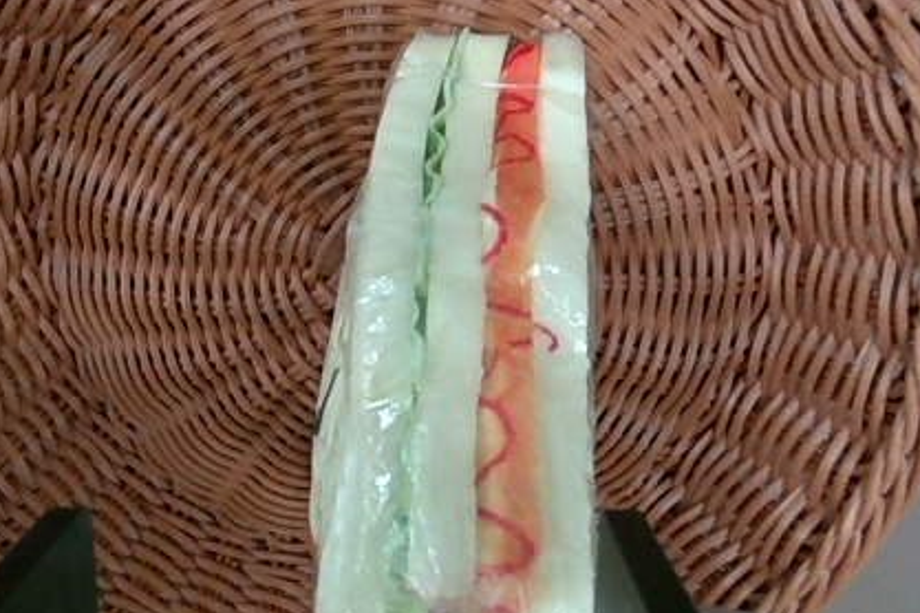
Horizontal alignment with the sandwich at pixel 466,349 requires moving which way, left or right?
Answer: right
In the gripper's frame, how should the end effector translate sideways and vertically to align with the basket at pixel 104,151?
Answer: Shift 0.079 m to the left and 0.066 m up.
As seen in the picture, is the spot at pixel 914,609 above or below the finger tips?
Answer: In the picture, the spot at pixel 914,609 is below the finger tips.
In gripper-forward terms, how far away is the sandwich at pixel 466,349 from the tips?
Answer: I'd say 0.006 m.
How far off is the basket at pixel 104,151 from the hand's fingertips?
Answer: It's 0.144 m.
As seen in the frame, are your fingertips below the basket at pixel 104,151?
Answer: Yes.
